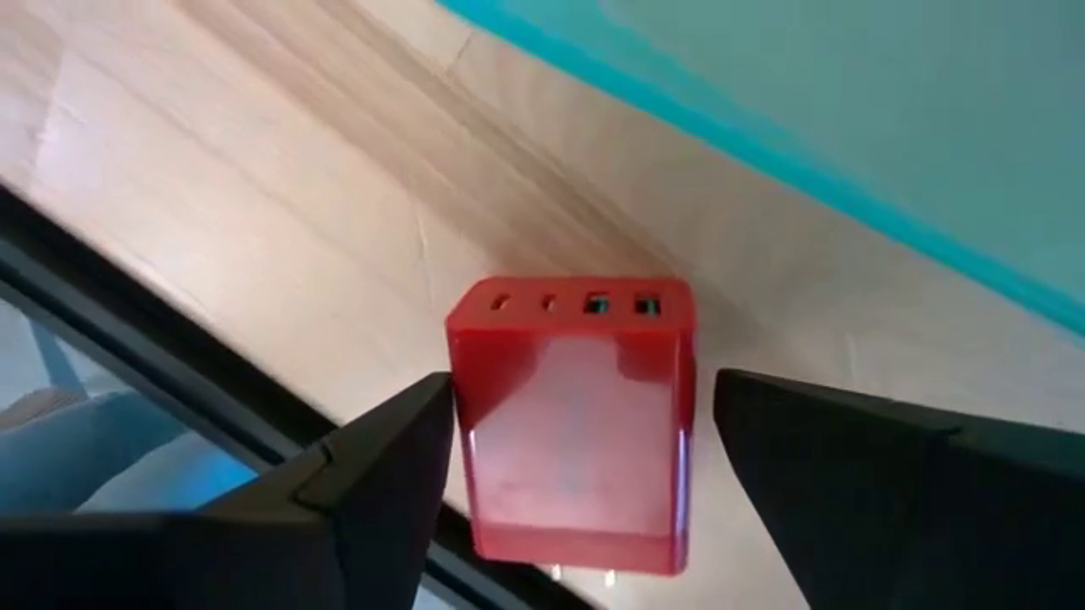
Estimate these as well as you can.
[INFO] required jaw opening for the red charger block: 4.3 centimeters.
